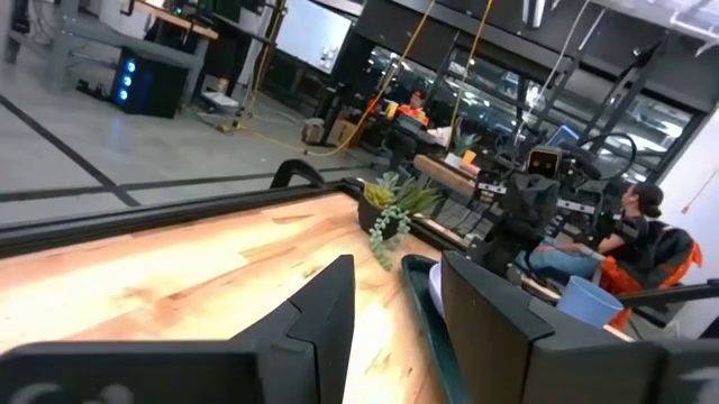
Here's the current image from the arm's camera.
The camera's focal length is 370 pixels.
Guess how far point (561, 158) is from the lens. Tell me briefly.
The range from the camera to point (561, 158) is 1.9 feet.

What depth does the camera see point (80, 93) at? Tell me briefly.
The camera is separated from point (80, 93) by 10.6 feet.

i need the depth for point (452, 172)
Tell me briefly.
From where the picture was taken, point (452, 172) is about 7.3 feet away.

